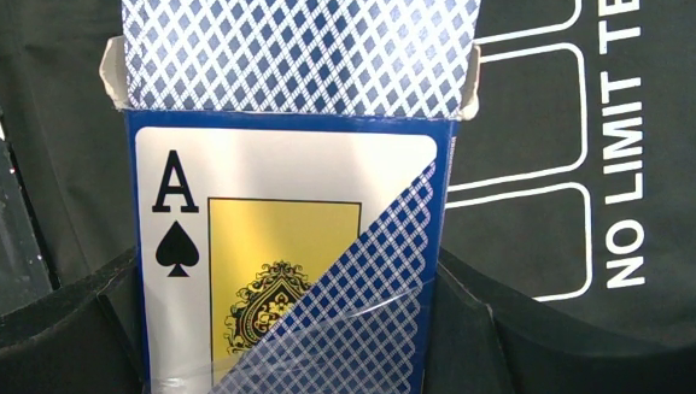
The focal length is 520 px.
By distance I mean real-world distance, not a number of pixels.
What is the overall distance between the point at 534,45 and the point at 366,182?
0.221m

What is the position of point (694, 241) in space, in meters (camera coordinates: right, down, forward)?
(0.204, 0.026, 0.331)

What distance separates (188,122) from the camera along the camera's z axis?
0.325 ft

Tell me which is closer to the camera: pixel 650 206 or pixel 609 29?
pixel 609 29

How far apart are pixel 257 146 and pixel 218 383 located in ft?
0.181

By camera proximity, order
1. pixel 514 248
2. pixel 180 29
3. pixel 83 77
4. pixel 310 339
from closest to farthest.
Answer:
pixel 180 29
pixel 310 339
pixel 83 77
pixel 514 248

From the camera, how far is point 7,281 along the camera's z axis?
298 millimetres

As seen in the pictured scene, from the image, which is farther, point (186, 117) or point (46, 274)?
point (46, 274)

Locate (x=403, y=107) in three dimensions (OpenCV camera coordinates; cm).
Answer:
(1.1, -1.7, 10.2)

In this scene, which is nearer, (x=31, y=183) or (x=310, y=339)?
(x=310, y=339)

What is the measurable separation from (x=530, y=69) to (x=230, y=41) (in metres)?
0.234

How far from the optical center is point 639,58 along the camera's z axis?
296 millimetres

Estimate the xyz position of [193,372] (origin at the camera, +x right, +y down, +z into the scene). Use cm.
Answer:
(-3.5, 3.9, 11.5)

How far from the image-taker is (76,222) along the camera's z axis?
289 millimetres

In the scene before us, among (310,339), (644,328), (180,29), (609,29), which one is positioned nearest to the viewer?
(180,29)

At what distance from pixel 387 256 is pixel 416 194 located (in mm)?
14

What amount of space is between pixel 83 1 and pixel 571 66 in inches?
10.38

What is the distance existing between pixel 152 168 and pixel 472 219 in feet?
0.788

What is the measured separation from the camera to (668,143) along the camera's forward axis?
31.2 centimetres

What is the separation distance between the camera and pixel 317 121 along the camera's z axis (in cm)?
10.1

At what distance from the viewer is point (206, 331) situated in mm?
113

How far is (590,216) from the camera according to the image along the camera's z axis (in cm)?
32.0

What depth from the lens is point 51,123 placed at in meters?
0.272
